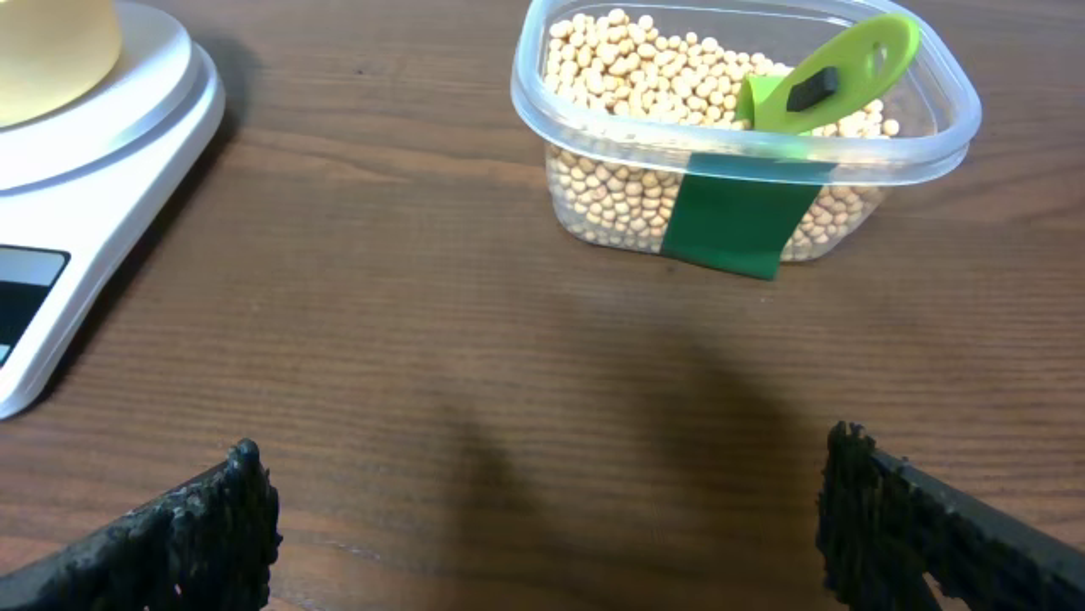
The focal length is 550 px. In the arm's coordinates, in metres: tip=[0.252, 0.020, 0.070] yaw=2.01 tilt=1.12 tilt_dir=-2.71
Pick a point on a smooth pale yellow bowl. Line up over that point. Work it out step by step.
Smooth pale yellow bowl: at (58, 33)
Spot straight below the gripper: (533, 601)
Gap right in the image ≈ -0.182 m
Gap up in the image ≈ 0.176 m
Image right, in the arm's axes = (cos(yaw), sin(yaw)) = (cos(2.01), sin(2.01)) = (-0.425, 0.905)
Image up, in the arm's axes = (-sin(yaw), cos(yaw)) = (-0.905, -0.425)
Move = gap right × image right + gap up × image up = -0.182 × (-0.425, 0.905) + 0.176 × (-0.905, -0.425) = (-0.082, -0.240) m
New position = tip + move = (0.252, 0.020) + (-0.082, -0.240) = (0.170, -0.220) m
Length of the move = √((-0.082)² + (-0.240)²) = 0.254 m
Lined up before moving (within 0.02 m)? 0.254 ≥ 0.02, so no
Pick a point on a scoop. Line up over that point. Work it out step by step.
Scoop: at (853, 68)
Spot straight below the gripper: (533, 601)
Gap right in the image ≈ 0.084 m
Gap up in the image ≈ 0.108 m
Image right, in the arm's axes = (cos(yaw), sin(yaw)) = (cos(2.01), sin(2.01)) = (-0.425, 0.905)
Image up, in the arm's axes = (-sin(yaw), cos(yaw)) = (-0.905, -0.425)
Move = gap right × image right + gap up × image up = 0.084 × (-0.425, 0.905) + 0.108 × (-0.905, -0.425) = (-0.133, 0.030) m
New position = tip + move = (0.252, 0.020) + (-0.133, 0.030) = (0.119, 0.050) m
Length of the move = √((-0.133)² + 0.030²) = 0.136 m
Lined up before moving (within 0.02 m)? 0.136 ≥ 0.02, so no
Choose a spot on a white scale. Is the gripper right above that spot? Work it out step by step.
White scale: at (95, 162)
Spot straight below the gripper: (533, 601)
Gap right in the image ≈ -0.183 m
Gap up in the image ≈ 0.154 m
Image right, in the arm's axes = (cos(yaw), sin(yaw)) = (cos(2.01), sin(2.01)) = (-0.425, 0.905)
Image up, in the arm's axes = (-sin(yaw), cos(yaw)) = (-0.905, -0.425)
Move = gap right × image right + gap up × image up = -0.183 × (-0.425, 0.905) + 0.154 × (-0.905, -0.425) = (-0.062, -0.231) m
New position = tip + move = (0.252, 0.020) + (-0.062, -0.231) = (0.190, -0.211) m
Length of the move = √((-0.062)² + (-0.231)²) = 0.239 m
Lined up (within 0.02 m)? 0.239 ≥ 0.02, so no
